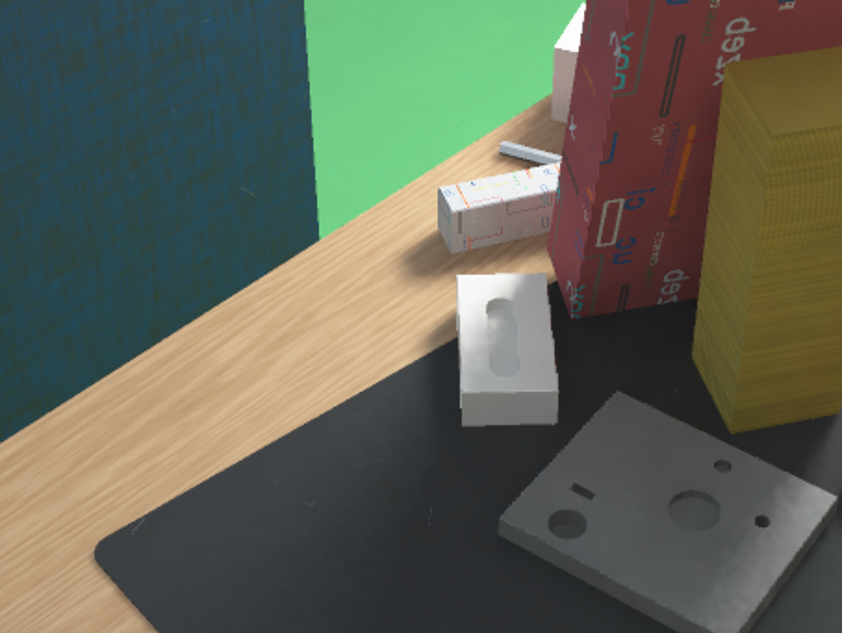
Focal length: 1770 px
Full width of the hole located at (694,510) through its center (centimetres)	2.3 centimetres
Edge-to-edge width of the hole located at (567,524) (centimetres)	1.7 centimetres
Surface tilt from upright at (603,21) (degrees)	0 deg
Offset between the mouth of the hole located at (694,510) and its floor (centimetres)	0.5 centimetres
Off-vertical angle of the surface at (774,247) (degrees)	0 deg
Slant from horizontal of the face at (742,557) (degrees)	0 deg
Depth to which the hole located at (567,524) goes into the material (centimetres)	1.0 centimetres
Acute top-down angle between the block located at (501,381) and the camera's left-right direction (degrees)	89 deg
